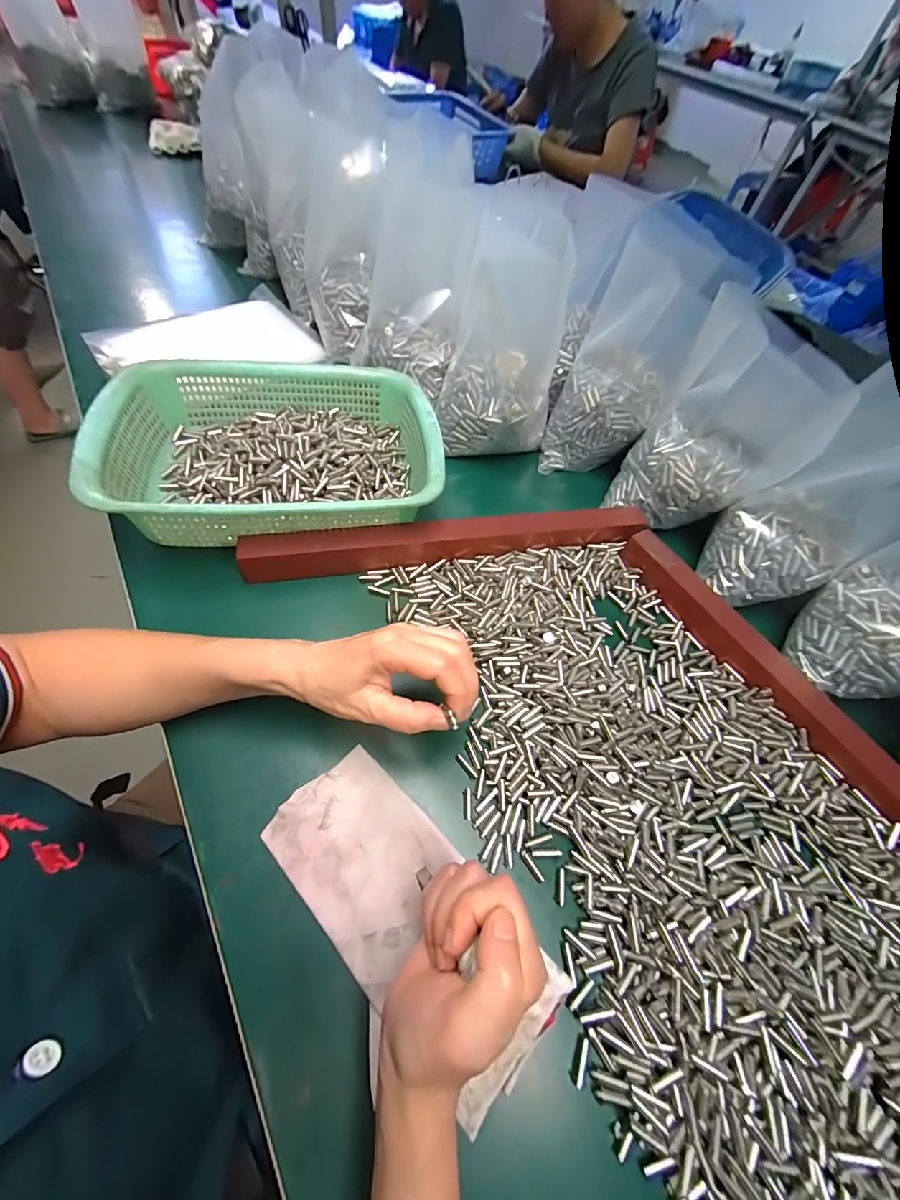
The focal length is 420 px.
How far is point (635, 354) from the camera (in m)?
0.410
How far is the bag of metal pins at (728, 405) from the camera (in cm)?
41.5
